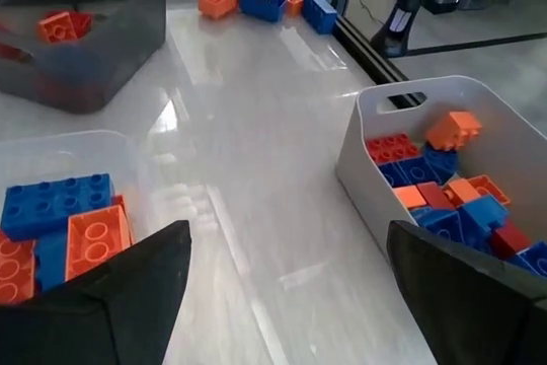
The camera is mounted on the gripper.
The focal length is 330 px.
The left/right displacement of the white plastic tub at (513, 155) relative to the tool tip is 21.0 cm to the right.
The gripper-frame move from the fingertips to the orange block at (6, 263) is 16.8 cm to the left, 6.3 cm down and 7.9 cm forward.
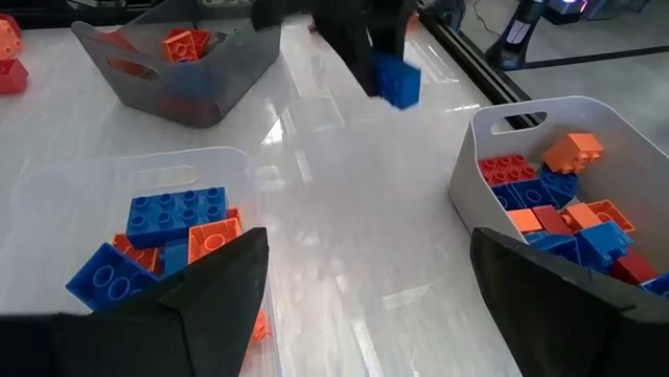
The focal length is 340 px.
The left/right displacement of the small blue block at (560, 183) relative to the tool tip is 19.5 cm to the right.
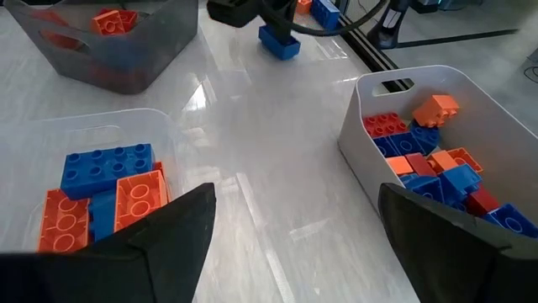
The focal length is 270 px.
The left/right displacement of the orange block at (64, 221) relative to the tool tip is 16.7 cm to the left.
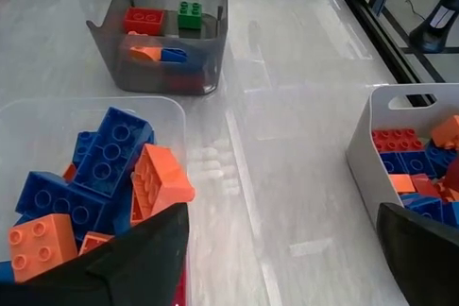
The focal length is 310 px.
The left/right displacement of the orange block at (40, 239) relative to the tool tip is 14.7 cm to the left.
